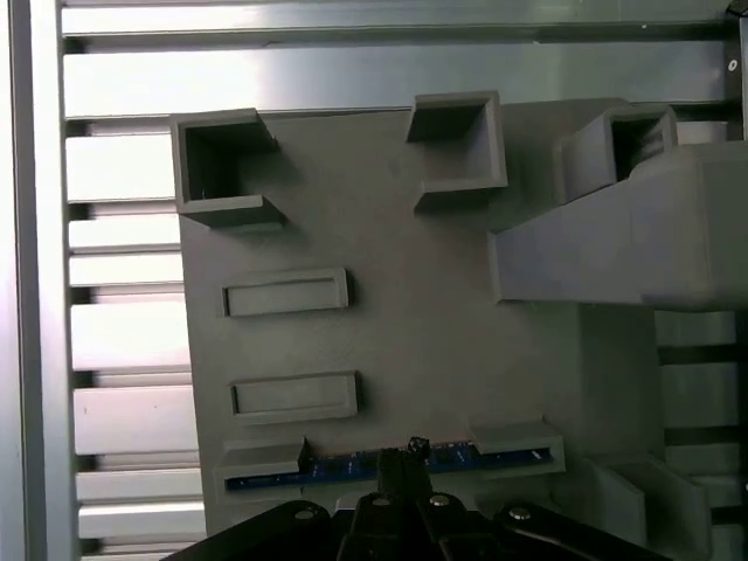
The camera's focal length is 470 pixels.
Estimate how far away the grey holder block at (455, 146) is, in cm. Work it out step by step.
Physical size ≈ 4.5 cm
Endpoints: (450, 95), (461, 205)
Size in the image = √((461 - 450)² + (205 - 95)²) = 111 px
Depth = focal length × physical size / size in the image = 470 × 4.5 / 111 = 19.1 cm
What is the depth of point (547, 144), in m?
0.214
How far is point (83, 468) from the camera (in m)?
0.217
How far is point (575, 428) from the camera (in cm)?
21.4
